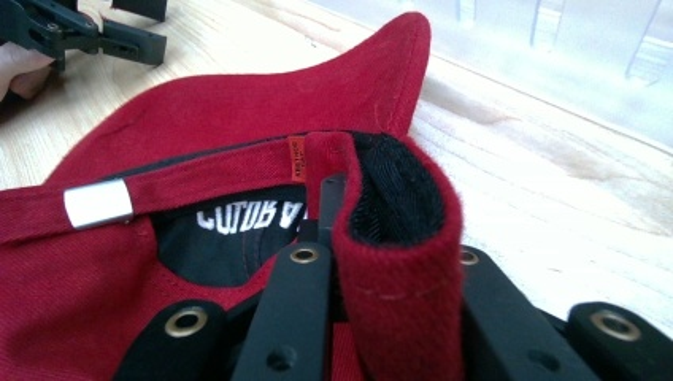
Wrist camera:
In camera coordinates, the small metal strap clasp at 97,200 has a depth of 6.1in.
The small metal strap clasp at 97,200 lies at a distance from the point at 40,115 of about 7.3in.
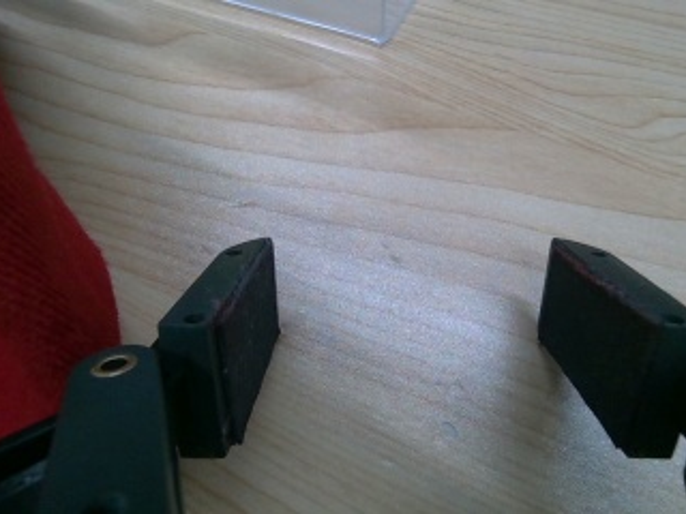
In camera coordinates, the point at 127,82 has a depth of 6.0in.
The point at 52,118 lies at a distance from the point at 106,48 of about 1.3in.
